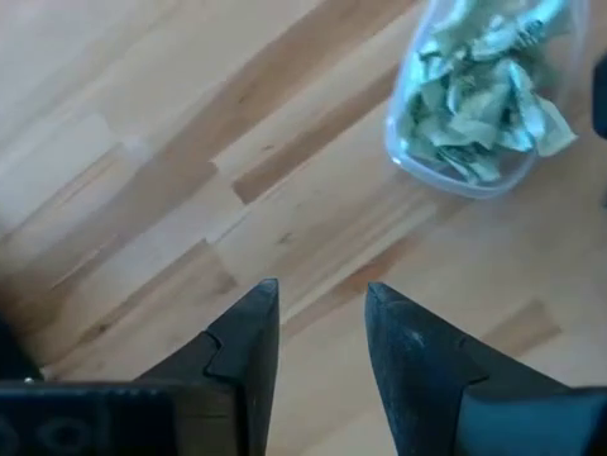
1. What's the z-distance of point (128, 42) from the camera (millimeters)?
Roughly 312mm
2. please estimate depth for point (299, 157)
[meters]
Roughly 0.309m
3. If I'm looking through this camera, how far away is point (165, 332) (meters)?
Roughly 0.314m
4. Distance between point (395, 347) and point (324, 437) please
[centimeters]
Roughly 26.1cm
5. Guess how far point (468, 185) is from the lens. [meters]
Roughly 0.299m
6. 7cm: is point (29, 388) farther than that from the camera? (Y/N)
N
